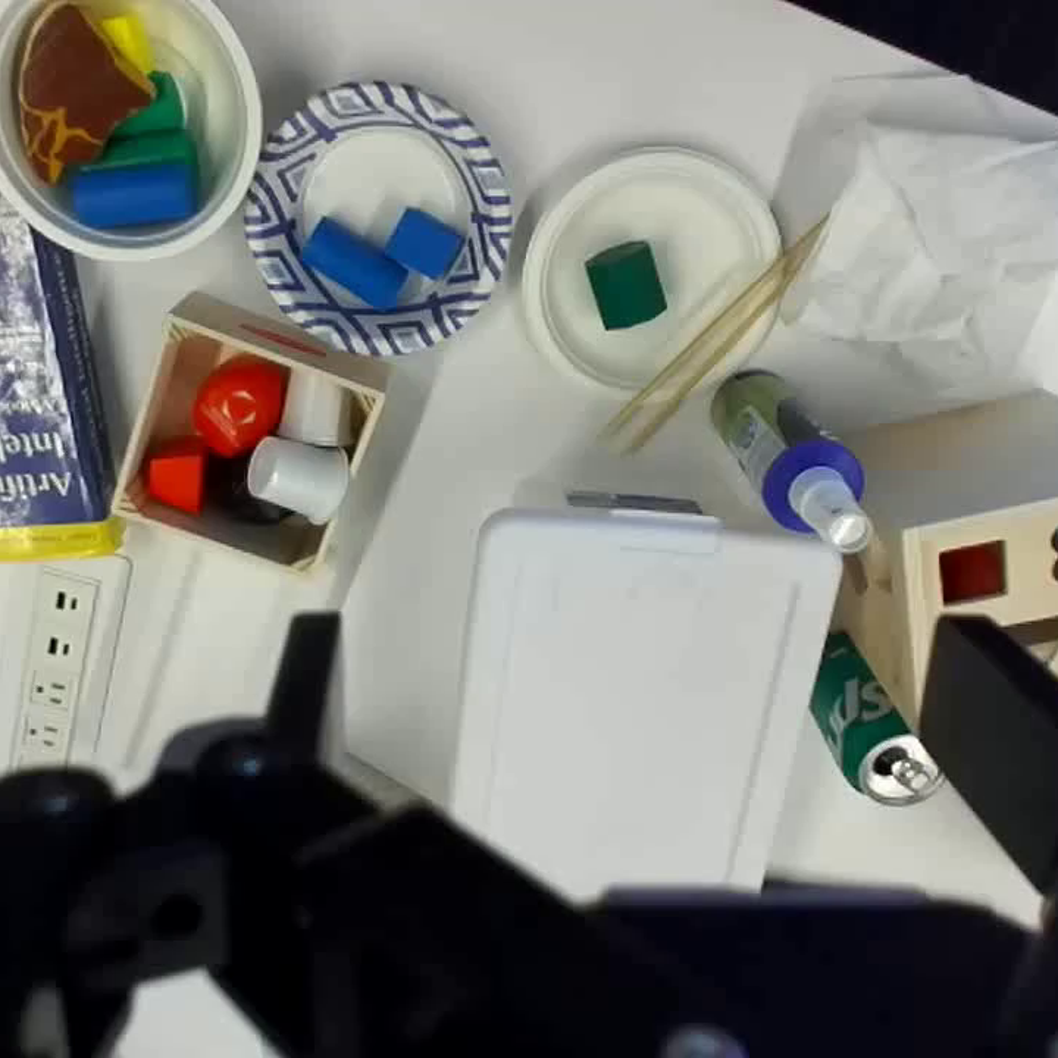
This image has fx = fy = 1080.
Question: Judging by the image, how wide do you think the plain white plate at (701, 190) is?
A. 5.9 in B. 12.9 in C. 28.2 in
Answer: A

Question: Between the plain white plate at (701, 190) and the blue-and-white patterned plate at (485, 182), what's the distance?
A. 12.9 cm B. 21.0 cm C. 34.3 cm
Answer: A

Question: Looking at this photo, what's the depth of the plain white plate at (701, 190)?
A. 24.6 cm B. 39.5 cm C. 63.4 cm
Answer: C

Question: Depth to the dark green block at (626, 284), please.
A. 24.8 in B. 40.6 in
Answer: A

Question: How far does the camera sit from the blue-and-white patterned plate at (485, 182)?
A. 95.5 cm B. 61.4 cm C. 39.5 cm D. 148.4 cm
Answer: B

